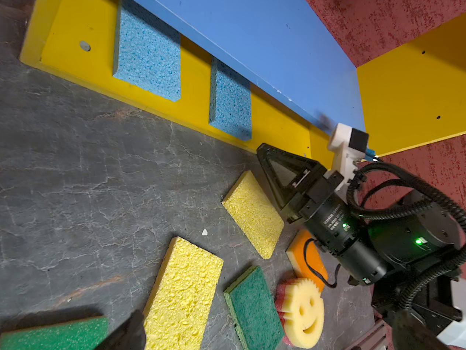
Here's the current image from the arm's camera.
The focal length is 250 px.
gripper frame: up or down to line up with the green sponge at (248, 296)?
It's down.
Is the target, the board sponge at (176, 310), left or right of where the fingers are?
That's left.
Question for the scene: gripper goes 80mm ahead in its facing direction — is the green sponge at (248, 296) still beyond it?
yes
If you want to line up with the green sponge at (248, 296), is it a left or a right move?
My answer: left.
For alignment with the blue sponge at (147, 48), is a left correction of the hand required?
yes
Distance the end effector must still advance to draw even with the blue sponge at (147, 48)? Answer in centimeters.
27.6cm.
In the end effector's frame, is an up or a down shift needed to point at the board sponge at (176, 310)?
Move down.
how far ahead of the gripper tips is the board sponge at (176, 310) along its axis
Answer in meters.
It's 0.129m.
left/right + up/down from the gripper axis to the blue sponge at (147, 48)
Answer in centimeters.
Go 14.2cm left and 9.0cm up.
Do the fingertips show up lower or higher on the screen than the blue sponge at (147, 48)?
The fingertips are lower in the picture.
